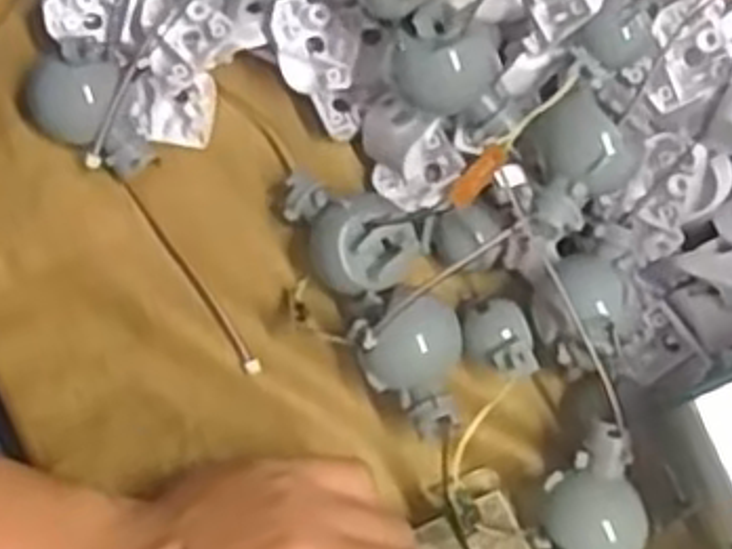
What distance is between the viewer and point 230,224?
1.532ft

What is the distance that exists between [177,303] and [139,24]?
10.3cm

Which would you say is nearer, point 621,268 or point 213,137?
point 621,268

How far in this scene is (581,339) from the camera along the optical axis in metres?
0.414

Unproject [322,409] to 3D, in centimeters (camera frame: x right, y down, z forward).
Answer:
(-1.5, 4.8, 45.1)

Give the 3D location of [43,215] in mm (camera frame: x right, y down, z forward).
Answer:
(-121, -22, 468)

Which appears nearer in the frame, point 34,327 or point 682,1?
point 682,1

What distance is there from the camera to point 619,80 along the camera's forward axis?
415 mm

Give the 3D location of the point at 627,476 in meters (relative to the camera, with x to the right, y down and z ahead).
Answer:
(0.087, 0.067, 0.410)

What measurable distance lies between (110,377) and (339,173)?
0.113m

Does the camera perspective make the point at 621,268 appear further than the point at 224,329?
No

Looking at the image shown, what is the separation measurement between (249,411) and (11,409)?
0.088 meters

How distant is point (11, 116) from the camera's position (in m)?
0.477

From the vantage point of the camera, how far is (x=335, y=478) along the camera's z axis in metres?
0.390

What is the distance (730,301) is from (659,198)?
43mm

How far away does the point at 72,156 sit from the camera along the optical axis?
1.542 feet

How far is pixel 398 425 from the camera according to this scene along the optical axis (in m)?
0.448

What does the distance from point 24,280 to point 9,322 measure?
16mm

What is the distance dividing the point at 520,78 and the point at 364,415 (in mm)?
133

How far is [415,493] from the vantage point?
444mm

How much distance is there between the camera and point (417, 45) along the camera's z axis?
1.324 feet
